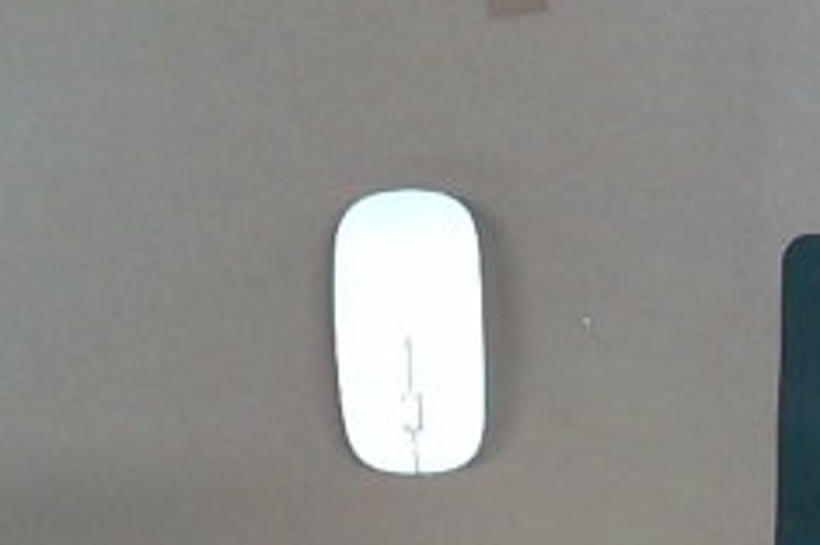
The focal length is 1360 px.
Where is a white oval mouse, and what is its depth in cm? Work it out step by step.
Pixel: (403, 267)
Endpoints: (404, 190), (414, 472)
Size in the image = sqrt((414 - 404)^2 + (472 - 190)^2) = 282 px
Real size ≈ 11.3 cm
Distance = focal length * real size / size in the image = 1360 * 11.3 / 282 = 54.5 cm
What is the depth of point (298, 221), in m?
0.543
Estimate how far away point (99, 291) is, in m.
0.546
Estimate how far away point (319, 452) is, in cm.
55.8
